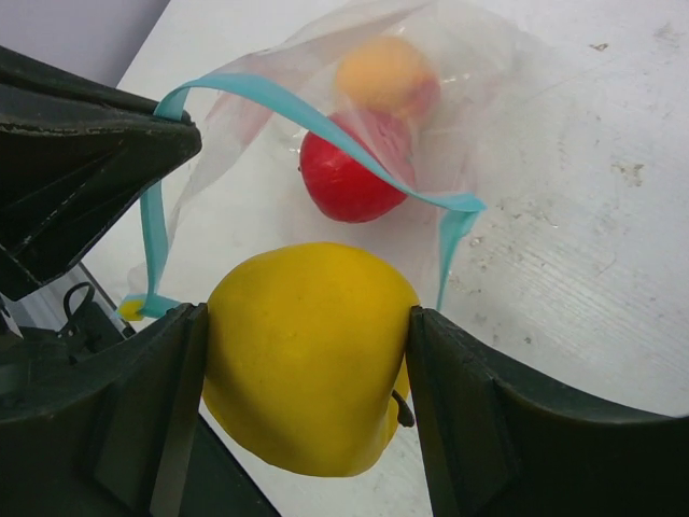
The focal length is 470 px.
**Determine whether the surface at (337, 369) is positioned at a distance of less than 240 millimeters from the camera. Write 1 for yes and 0 for no.**
1

**What's the z-distance of the surface at (612, 359) from the camera?**
About 297 millimeters

**In this picture, how far from the camera is the surface at (172, 374)?**
About 107 millimeters

**Which lies at the greater depth: the surface at (393, 415) or the surface at (480, 167)?**
The surface at (480, 167)

**From where this photo was taken, how far away is the surface at (262, 31)?**
About 470 millimeters

**In three-dimensional space, how far apart are the surface at (5, 155) and the surface at (393, 415)?**
About 130 millimeters

**Kindly provide the distance between the surface at (612, 359) and the surface at (480, 167).**
About 156 millimeters

**From the camera's point of view, is the surface at (5, 155) more than 50 millimeters away? Write 1 for yes and 0 for no.**
1

